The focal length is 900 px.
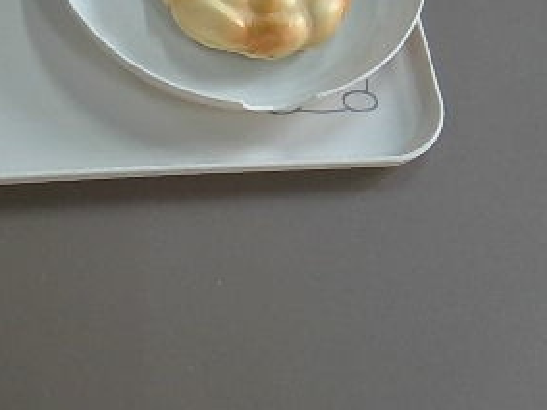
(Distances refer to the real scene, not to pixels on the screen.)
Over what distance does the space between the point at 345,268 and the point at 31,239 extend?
149mm

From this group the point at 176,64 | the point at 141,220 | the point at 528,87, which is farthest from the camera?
the point at 528,87

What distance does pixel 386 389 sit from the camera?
414 mm

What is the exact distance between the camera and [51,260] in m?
0.398

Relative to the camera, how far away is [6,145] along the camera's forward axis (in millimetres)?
413

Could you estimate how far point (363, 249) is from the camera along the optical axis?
0.442 meters

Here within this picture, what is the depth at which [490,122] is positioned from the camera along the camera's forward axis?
49.4cm

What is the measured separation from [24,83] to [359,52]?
172 mm

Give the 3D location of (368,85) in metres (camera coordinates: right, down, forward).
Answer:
(0.048, -0.062, 0.481)

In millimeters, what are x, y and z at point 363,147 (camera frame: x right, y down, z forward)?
(44, -29, 464)

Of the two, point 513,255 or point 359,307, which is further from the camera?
point 513,255

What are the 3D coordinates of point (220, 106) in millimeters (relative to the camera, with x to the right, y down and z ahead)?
(-26, -48, 439)

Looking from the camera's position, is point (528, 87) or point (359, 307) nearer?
point (359, 307)

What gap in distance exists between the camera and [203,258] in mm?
418

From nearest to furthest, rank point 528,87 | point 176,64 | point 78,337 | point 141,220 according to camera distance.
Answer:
point 78,337, point 141,220, point 176,64, point 528,87

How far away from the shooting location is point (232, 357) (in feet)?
1.316

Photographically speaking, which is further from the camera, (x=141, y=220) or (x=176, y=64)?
(x=176, y=64)

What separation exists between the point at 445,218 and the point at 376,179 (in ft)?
0.128

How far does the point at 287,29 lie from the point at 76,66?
0.105 m

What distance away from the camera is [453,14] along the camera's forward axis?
51.9 centimetres

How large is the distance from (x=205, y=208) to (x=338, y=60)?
109mm

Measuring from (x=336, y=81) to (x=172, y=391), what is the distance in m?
0.178

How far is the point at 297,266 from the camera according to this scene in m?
0.429
